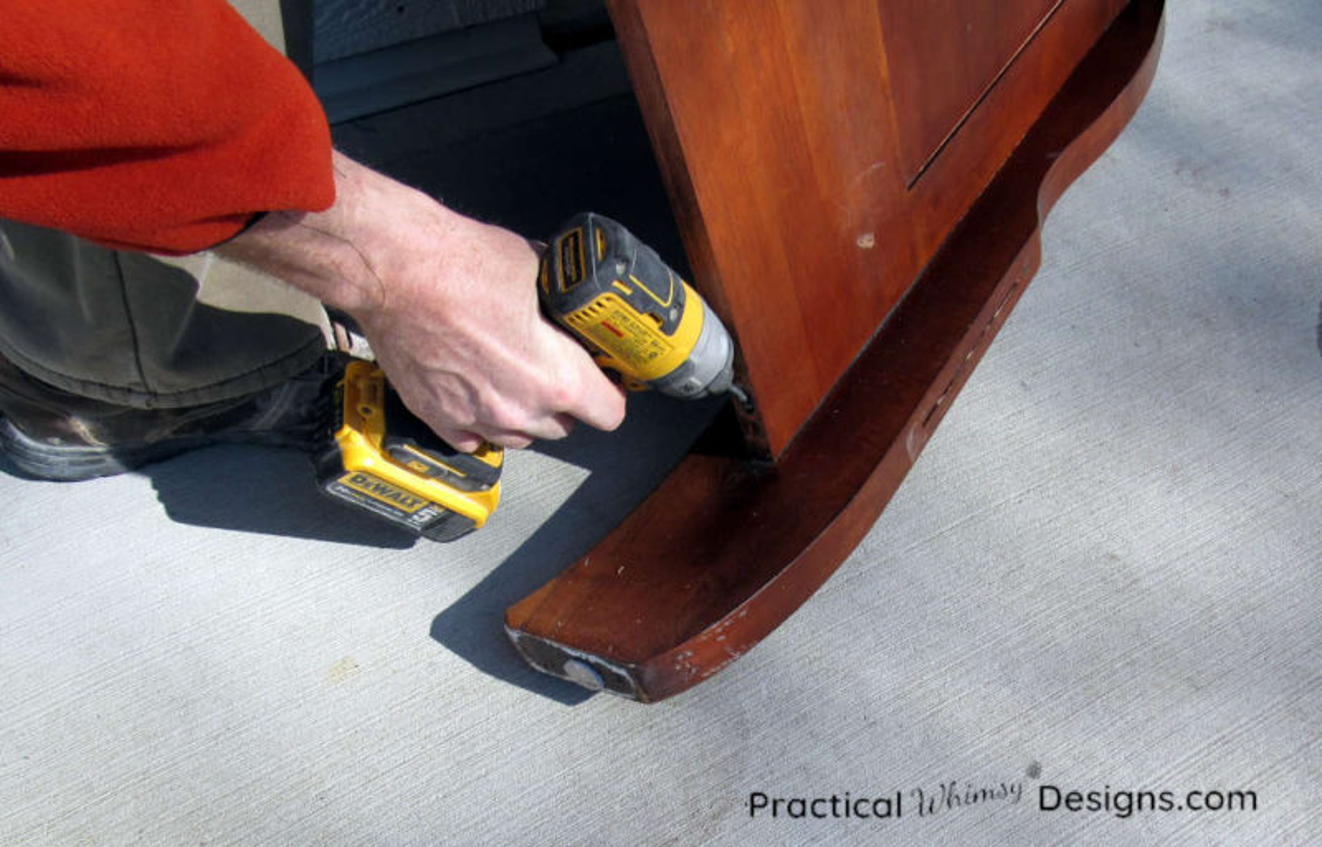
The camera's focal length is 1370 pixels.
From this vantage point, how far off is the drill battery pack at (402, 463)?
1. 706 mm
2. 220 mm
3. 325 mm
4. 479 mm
1. 706 mm

